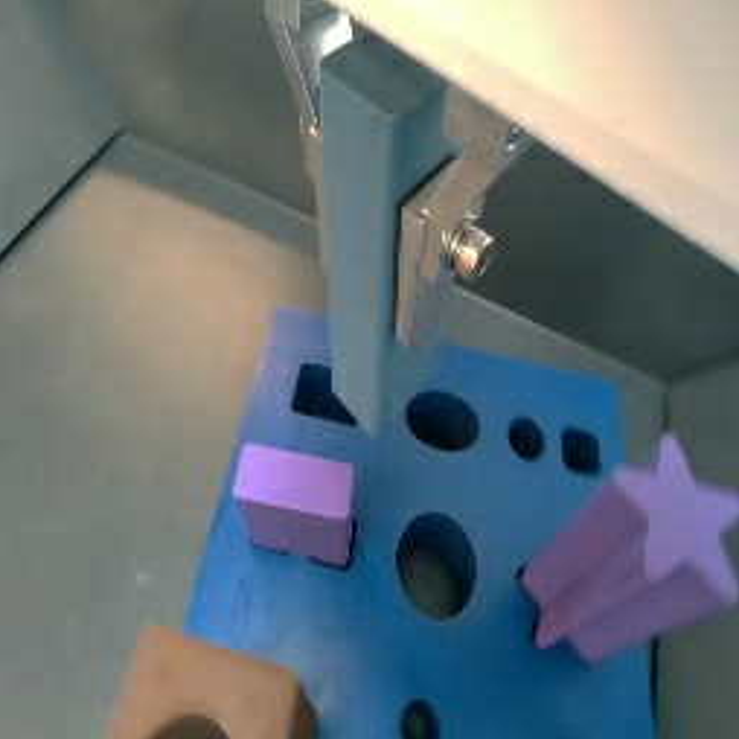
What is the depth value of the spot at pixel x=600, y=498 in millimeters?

168 mm.

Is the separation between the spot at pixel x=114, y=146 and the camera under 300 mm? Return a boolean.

false

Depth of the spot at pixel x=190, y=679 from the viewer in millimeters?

I'd estimate 127 mm.

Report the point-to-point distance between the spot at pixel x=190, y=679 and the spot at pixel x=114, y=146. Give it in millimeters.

The distance is about 452 mm.

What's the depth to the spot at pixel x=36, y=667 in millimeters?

Around 258 mm.

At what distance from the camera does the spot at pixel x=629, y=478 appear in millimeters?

Close to 158 mm.

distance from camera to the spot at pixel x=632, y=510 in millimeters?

It's about 157 mm away.

